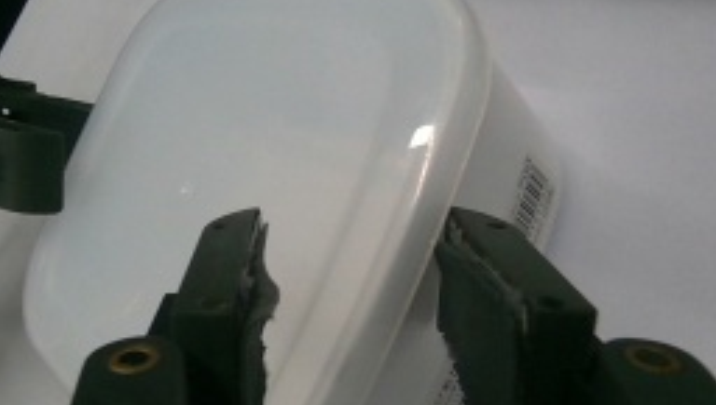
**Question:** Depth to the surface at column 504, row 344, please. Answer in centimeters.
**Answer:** The distance between the camera and the surface at column 504, row 344 comes out to 7.1 centimeters.

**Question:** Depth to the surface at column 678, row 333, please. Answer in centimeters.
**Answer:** The distance between the camera and the surface at column 678, row 333 comes out to 13.2 centimeters.

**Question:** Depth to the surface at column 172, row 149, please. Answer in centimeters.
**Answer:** The distance between the camera and the surface at column 172, row 149 comes out to 14.9 centimeters.

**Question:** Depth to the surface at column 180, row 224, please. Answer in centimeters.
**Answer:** The distance between the camera and the surface at column 180, row 224 comes out to 13.3 centimeters.

